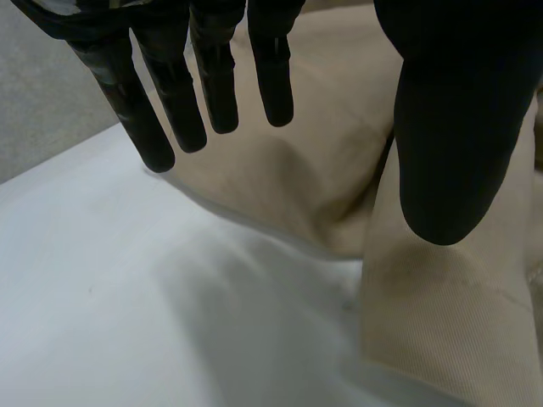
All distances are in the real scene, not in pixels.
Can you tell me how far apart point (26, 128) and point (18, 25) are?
0.567 ft

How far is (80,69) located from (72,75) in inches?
0.71

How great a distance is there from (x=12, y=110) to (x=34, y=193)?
222 millimetres

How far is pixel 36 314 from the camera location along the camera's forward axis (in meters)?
0.26

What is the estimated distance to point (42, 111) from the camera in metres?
0.62

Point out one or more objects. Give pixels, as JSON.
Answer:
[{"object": "trousers", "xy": [322, 170]}]

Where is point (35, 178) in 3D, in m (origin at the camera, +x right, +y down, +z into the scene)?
(-0.398, -0.047, 0.555)

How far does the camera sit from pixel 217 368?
0.671 feet

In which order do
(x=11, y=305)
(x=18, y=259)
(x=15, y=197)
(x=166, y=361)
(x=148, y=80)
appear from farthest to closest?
(x=148, y=80) → (x=15, y=197) → (x=18, y=259) → (x=11, y=305) → (x=166, y=361)

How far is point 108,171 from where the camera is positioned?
45.0 centimetres

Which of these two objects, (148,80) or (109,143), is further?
(148,80)

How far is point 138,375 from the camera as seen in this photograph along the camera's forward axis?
0.697 ft

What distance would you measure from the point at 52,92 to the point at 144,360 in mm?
604

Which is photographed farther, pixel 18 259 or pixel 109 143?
pixel 109 143

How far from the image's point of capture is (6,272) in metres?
0.31

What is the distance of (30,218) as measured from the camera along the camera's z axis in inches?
16.01

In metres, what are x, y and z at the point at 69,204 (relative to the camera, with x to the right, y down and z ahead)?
(-0.245, -0.002, 0.400)

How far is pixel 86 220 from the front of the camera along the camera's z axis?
0.35 m
